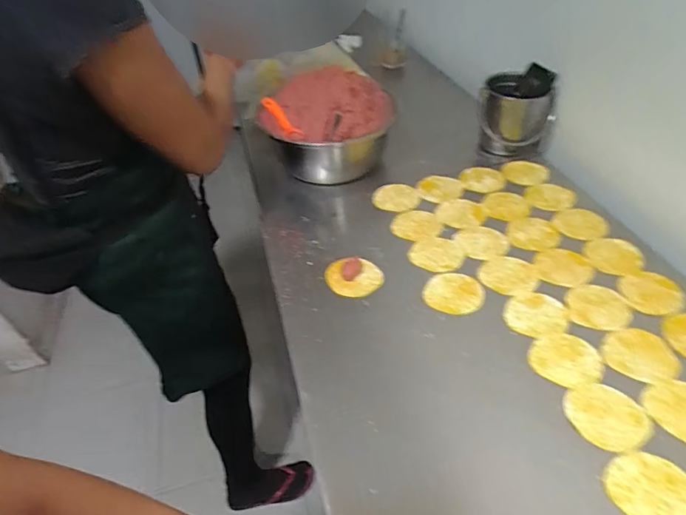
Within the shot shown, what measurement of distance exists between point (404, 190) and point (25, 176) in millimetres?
607

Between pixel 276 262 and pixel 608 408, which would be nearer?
pixel 608 408

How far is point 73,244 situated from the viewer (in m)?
0.67

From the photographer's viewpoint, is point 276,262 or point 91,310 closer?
point 276,262

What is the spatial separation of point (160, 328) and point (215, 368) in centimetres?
21.2

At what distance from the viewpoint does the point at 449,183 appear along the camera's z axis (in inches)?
33.29

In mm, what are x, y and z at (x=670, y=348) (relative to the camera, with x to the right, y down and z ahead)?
(425, 118, 563)

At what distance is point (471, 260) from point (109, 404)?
152.5 cm

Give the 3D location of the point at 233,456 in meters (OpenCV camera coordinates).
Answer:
(-0.304, 0.552, 1.202)

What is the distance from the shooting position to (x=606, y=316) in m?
0.61

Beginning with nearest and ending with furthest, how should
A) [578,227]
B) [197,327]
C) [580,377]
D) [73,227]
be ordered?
[580,377] → [73,227] → [578,227] → [197,327]

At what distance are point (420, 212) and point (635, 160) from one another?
1.601ft

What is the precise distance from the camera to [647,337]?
578mm

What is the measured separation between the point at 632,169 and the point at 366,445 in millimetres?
801

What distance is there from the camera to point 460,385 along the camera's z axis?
554 millimetres

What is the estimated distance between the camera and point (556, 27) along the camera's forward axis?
135.5cm

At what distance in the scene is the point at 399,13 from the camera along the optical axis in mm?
977

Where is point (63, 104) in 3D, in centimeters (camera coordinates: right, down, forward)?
(-32.3, -17.6, 50.1)

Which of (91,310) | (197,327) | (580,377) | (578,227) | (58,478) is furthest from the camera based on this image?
(91,310)

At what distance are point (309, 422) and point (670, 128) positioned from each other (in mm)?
857

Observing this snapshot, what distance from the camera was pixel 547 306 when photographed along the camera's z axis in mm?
630

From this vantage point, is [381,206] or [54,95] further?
[381,206]

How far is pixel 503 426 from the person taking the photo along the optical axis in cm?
51.0
